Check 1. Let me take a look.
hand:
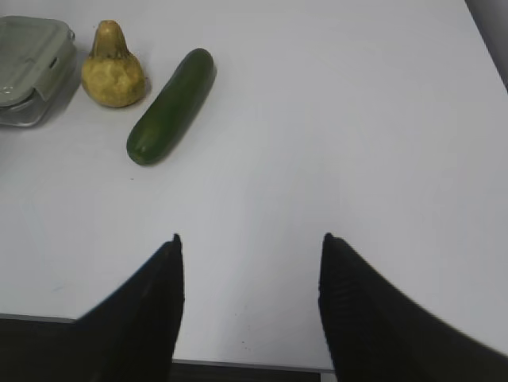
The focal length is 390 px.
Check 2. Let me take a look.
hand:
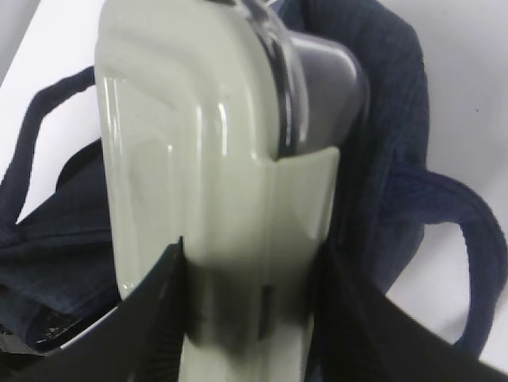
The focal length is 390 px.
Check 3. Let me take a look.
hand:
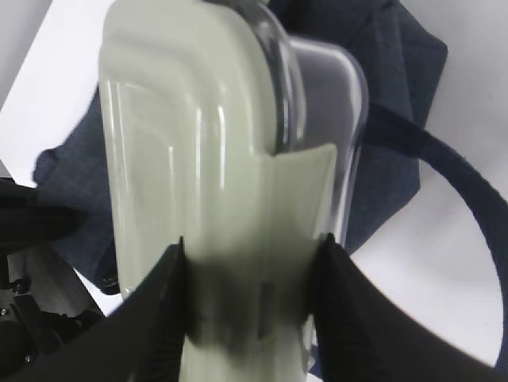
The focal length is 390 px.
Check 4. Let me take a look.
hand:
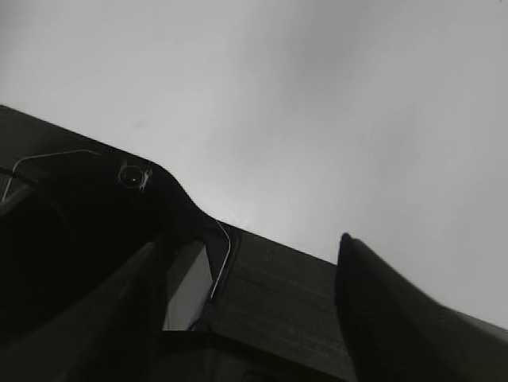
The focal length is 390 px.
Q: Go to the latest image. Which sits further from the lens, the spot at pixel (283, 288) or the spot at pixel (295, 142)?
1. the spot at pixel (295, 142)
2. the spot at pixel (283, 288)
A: 2.
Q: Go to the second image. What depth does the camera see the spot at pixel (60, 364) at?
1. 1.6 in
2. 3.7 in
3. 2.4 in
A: 3.
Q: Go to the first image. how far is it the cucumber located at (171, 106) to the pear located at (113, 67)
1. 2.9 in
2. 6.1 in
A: 1.
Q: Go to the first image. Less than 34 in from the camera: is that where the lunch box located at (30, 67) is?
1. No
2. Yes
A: 2.
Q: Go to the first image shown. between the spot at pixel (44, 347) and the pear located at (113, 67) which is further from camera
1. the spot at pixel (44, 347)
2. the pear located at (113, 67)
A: 2.
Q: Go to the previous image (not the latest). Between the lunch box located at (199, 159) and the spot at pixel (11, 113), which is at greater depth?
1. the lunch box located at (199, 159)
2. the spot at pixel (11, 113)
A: 2.
